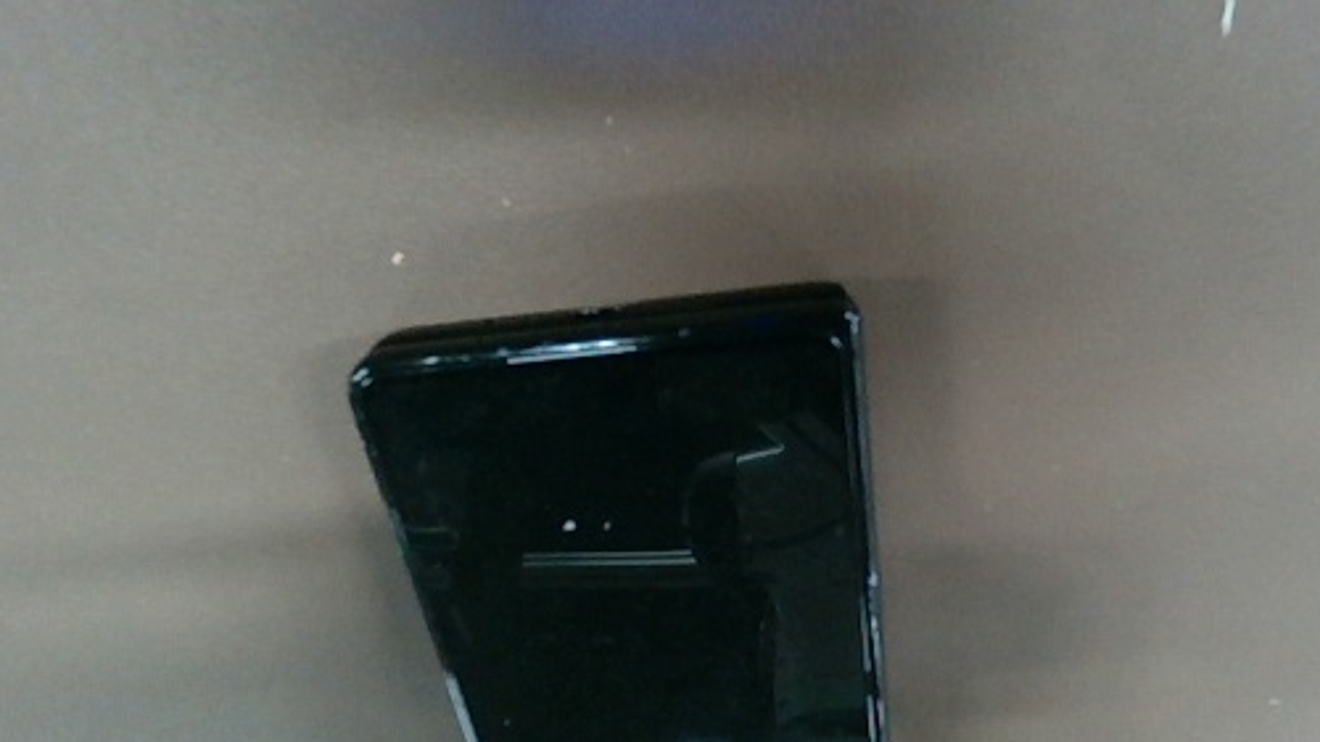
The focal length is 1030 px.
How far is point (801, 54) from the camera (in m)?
0.129
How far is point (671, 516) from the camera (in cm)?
15.3
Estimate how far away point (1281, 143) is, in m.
0.138
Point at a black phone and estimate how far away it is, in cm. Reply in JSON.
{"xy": [627, 489], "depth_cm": 15.0}
